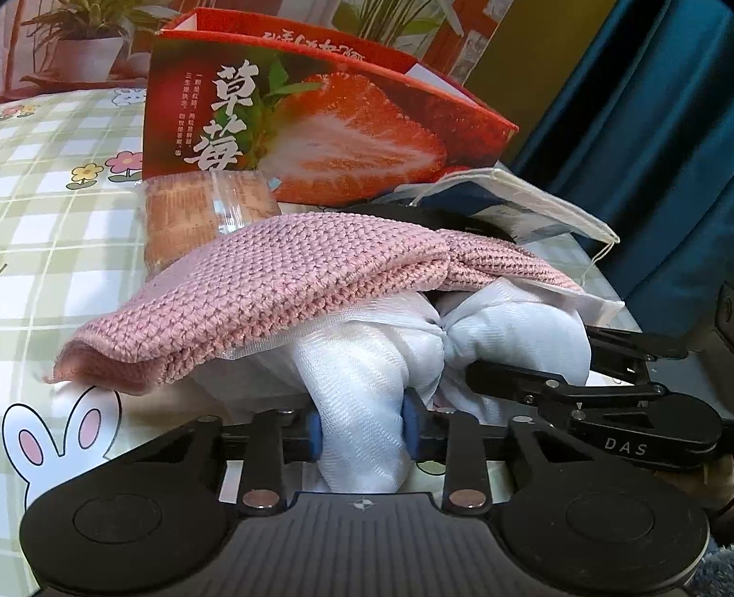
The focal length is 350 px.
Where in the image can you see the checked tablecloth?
[56,219]

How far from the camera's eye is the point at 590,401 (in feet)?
0.38

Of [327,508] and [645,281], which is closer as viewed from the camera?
[327,508]

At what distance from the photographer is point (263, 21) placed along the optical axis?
29.4cm

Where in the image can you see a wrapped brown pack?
(191, 215)

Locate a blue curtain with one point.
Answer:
(652,134)

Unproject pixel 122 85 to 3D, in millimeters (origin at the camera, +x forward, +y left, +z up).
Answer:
(403, 408, 360)

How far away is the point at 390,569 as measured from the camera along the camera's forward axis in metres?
0.04

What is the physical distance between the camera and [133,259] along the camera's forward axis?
171 millimetres

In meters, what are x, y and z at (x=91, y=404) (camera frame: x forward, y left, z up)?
(0.119, 0.125, -0.047)

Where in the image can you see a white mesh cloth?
(371, 369)

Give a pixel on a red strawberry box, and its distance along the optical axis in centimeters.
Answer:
(322,120), 22.1 centimeters

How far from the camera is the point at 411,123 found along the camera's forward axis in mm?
240

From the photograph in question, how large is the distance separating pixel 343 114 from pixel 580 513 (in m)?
0.25

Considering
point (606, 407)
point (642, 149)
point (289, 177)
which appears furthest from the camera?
point (642, 149)

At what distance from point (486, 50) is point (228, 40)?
0.59 metres

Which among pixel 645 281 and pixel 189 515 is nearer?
pixel 189 515

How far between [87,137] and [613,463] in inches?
15.71

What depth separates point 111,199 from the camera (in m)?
0.19

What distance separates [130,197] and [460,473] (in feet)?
0.81

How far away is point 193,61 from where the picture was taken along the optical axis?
15.9 cm

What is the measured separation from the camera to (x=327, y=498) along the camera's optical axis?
0.06 m
